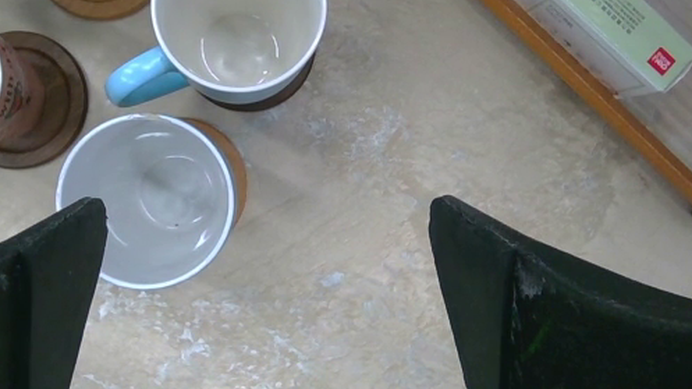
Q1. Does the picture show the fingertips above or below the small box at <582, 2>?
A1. Below.

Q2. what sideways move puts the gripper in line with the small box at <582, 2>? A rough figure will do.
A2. Right by 184 millimetres.

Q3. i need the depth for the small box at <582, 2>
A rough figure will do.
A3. 318 millimetres.

